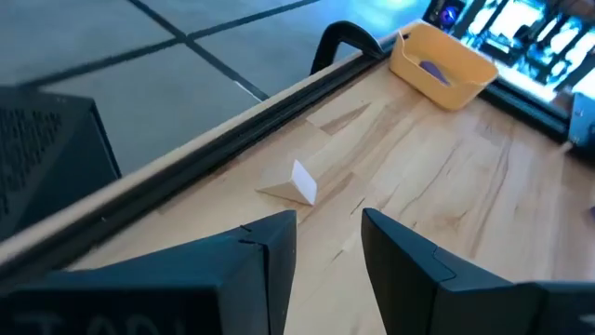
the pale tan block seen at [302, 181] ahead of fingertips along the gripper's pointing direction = 17 cm.
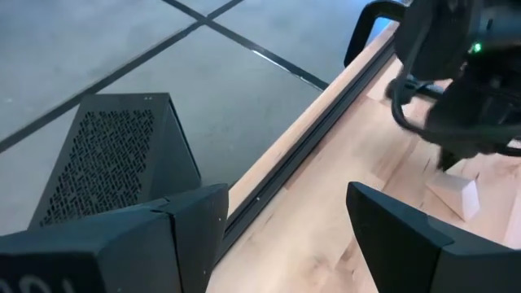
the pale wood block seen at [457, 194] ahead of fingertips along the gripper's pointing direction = 18 cm.
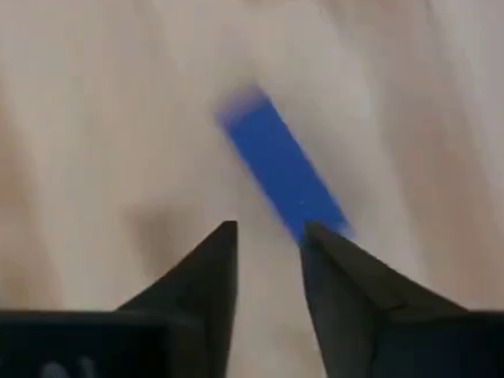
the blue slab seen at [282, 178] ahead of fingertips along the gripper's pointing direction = 7 cm.
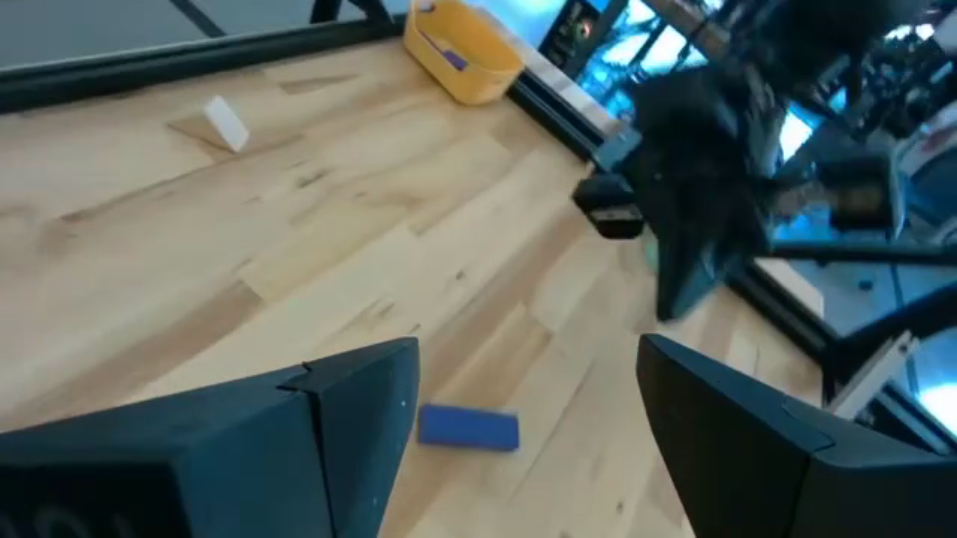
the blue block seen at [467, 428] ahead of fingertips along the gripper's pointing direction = 19 cm.
